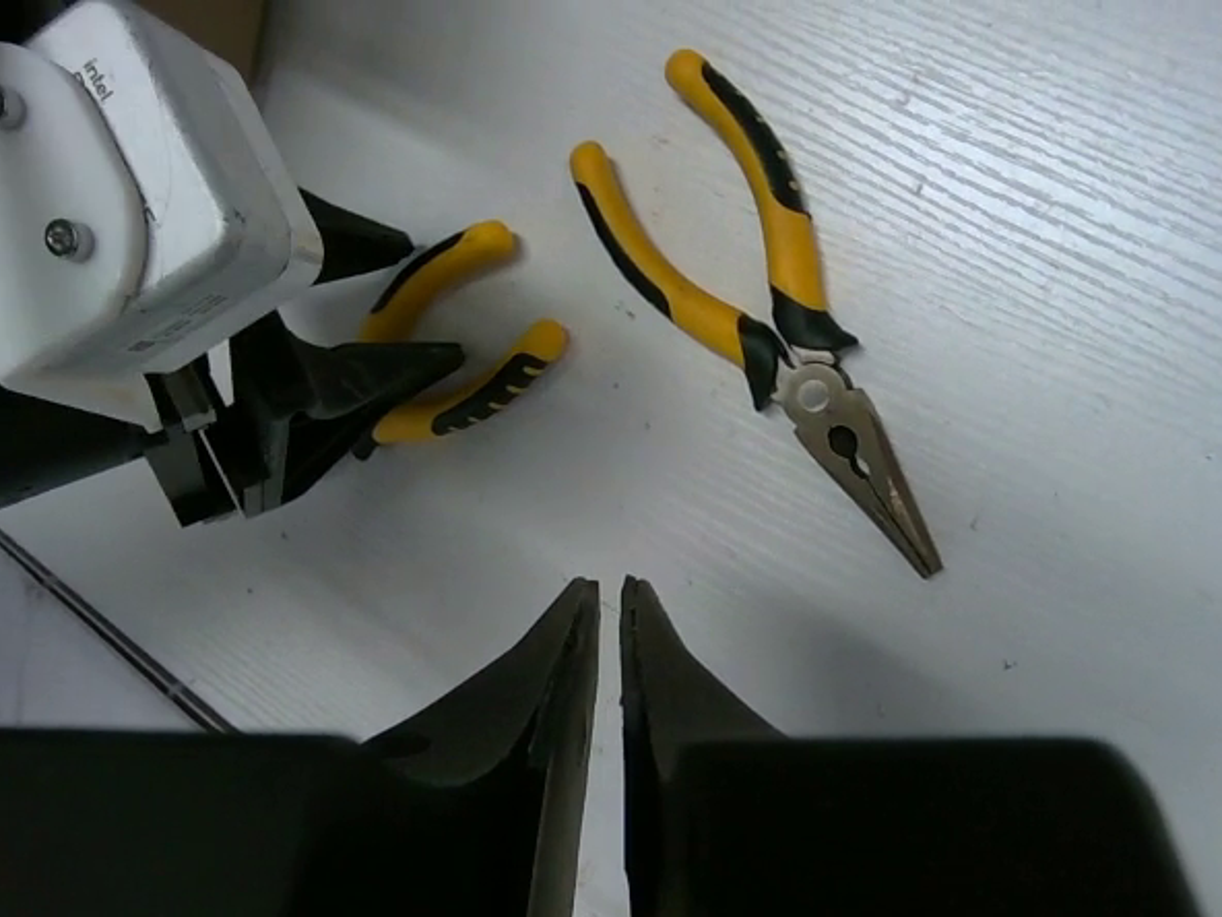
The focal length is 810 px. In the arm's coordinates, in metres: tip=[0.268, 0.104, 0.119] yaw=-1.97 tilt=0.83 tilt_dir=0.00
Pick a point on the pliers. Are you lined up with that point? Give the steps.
Pliers: pixel (789, 362)
Going straight down, the gripper lands at: (765, 516)
Gap right in the picture: about 0.009 m
Gap up in the picture: about 0.046 m
Picture right, in the arm's axes = (cos(yaw), sin(yaw)) = (cos(-1.97), sin(-1.97)) = (-0.389, -0.921)
Picture up, in the arm's axes = (-sin(yaw), cos(yaw)) = (0.921, -0.389)
Move = gap right * picture right + gap up * picture up = 0.009 * (-0.389, -0.921) + 0.046 * (0.921, -0.389) = (0.039, -0.026) m
New position = tip + move = (0.268, 0.104) + (0.039, -0.026) = (0.307, 0.078) m
Length of the move = sqrt(0.039^2 + (-0.026)^2) = 0.047 m
Lined up (within 0.02 m)? 0.047 >= 0.02, so no
